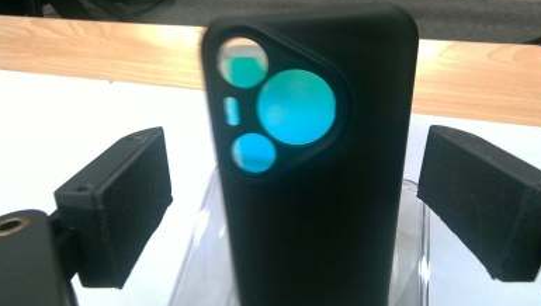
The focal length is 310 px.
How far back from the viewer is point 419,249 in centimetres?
18.8

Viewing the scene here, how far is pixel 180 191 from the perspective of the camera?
0.757 feet

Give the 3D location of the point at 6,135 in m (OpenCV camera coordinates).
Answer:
(-0.245, -0.016, 0.284)

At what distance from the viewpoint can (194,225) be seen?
21.7 centimetres

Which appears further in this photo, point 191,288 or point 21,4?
point 21,4

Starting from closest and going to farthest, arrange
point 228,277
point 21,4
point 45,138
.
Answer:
point 228,277
point 45,138
point 21,4

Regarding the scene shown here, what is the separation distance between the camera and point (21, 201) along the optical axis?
24.8cm

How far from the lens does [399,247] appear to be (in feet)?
0.625

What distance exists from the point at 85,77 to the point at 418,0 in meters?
1.342

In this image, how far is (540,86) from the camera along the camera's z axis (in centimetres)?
25.4

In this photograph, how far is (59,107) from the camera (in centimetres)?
29.0

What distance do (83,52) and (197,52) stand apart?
14.3 centimetres

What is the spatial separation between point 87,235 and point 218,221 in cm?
14.7

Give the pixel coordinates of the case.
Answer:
[314, 191]

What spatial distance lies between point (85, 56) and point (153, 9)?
132.6cm

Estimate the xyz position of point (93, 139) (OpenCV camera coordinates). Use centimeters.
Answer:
(-15.4, -1.2, 26.7)

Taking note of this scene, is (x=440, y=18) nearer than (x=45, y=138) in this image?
No

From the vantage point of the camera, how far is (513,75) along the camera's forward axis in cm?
26.2
